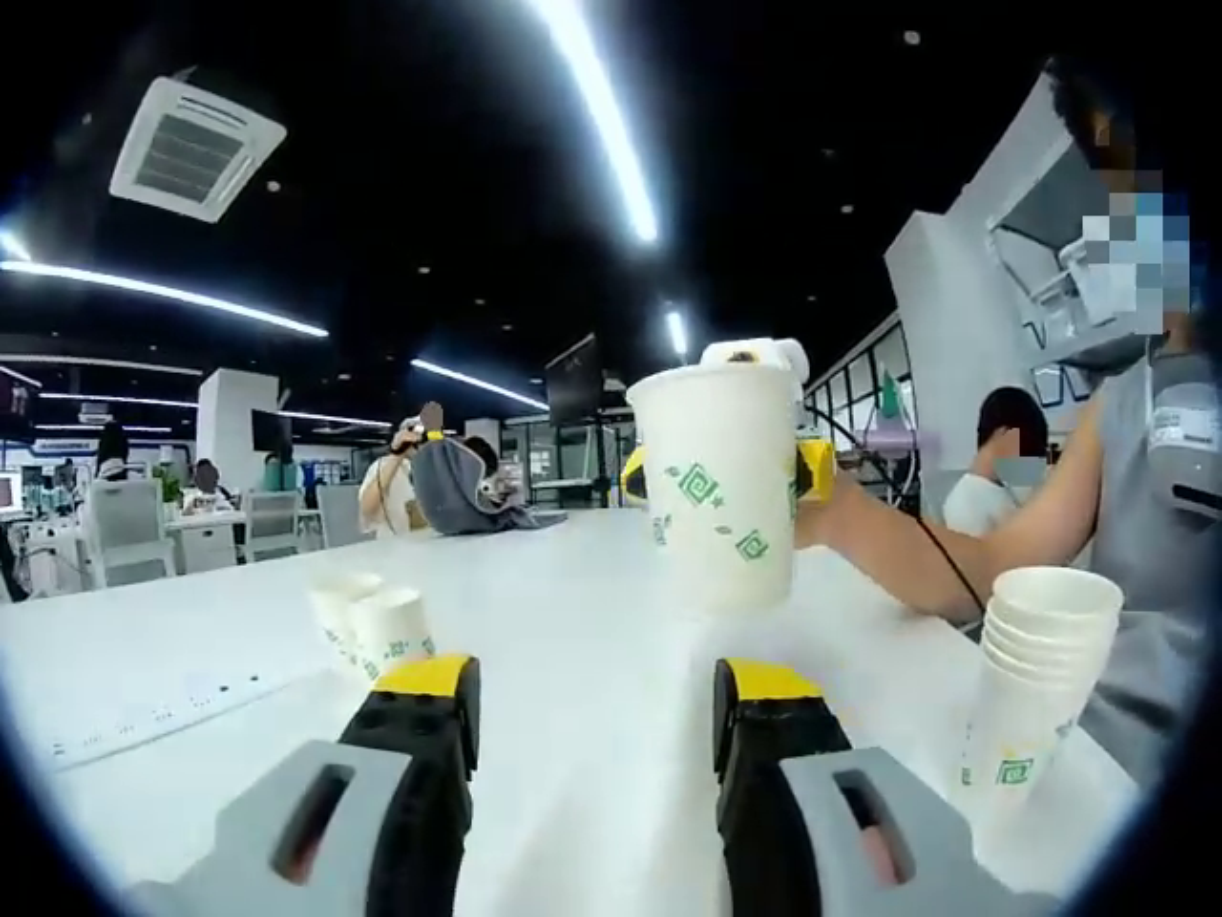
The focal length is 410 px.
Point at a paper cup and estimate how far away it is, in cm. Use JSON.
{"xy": [715, 425], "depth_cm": 12.4}
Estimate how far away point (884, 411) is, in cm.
233.1
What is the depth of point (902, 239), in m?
1.968
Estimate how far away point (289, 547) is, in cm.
210.6
